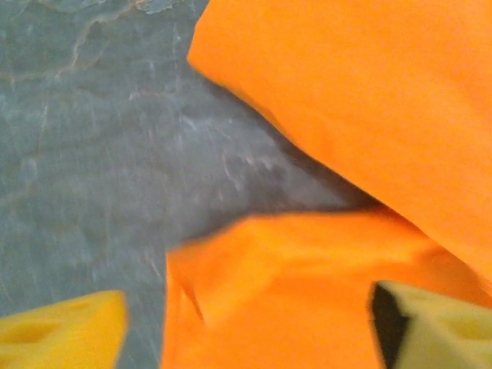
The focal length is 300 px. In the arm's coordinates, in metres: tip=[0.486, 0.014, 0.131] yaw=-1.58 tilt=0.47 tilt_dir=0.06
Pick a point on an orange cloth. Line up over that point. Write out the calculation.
Orange cloth: pixel (307, 292)
Where the gripper would land: (251, 256)
Gap right in the image ≈ 0.036 m
Gap up in the image ≈ -0.037 m
Image right, in the arm's axes = (cos(yaw), sin(yaw)) = (cos(-1.58), sin(-1.58)) = (-0.009, -1.000)
Image up, in the arm's axes = (-sin(yaw), cos(yaw)) = (1.000, -0.009)
Move = gap right × image right + gap up × image up = 0.036 × (-0.009, -1.000) + (-0.037) × (1.000, -0.009) = (-0.037, -0.036) m
New position = tip + move = (0.486, 0.014) + (-0.037, -0.036) = (0.449, -0.022) m
Length of the move = √((-0.037)² + (-0.036)²) = 0.052 m
Lined up to begin with (within 0.02 m)? 0.052 ≥ 0.02, so no
